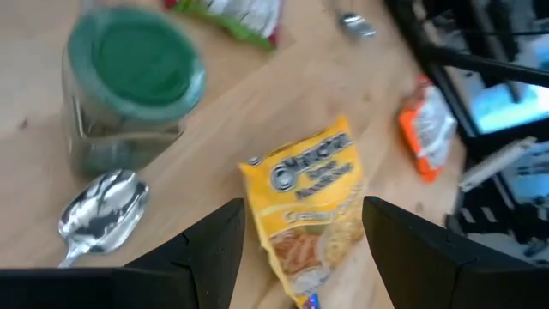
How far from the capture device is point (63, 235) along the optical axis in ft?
0.51

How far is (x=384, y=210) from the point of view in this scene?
0.09m

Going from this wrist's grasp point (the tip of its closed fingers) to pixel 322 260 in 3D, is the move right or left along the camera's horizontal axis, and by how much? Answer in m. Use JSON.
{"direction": "right", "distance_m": 0.026}

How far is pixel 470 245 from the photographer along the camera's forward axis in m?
0.07

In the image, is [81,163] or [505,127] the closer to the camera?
[81,163]

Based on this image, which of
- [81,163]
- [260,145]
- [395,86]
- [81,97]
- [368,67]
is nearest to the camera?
[81,97]

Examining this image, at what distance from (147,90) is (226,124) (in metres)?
0.14

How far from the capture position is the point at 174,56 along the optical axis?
0.10 m

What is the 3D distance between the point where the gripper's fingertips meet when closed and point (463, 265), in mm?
60

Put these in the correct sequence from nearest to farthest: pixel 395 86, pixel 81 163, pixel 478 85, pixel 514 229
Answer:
pixel 81 163 → pixel 395 86 → pixel 514 229 → pixel 478 85

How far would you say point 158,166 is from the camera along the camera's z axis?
196 millimetres

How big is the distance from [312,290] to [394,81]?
1.190ft

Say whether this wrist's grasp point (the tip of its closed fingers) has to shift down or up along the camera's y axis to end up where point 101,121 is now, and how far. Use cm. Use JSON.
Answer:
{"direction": "up", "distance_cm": 3.2}

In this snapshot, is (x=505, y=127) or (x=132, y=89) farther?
(x=505, y=127)

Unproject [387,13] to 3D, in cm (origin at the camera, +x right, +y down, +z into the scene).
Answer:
(19.8, -25.8, 49.4)

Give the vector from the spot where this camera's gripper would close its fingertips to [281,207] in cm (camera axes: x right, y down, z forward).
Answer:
(-0.6, 1.9, 10.2)

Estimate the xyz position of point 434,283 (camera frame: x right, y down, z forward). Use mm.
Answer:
(38, 30, 66)

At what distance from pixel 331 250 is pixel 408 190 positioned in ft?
0.73

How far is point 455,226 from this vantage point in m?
0.45

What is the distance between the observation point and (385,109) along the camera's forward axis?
16.14 inches

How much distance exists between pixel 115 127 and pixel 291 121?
0.20 metres

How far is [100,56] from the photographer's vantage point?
0.09m

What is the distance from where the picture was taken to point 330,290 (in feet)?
0.87

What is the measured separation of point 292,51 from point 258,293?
247 mm

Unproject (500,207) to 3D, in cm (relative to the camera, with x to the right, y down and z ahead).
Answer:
(49.4, 11.0, 60.7)

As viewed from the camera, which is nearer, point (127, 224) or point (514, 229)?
point (127, 224)

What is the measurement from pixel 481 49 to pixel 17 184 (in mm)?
904
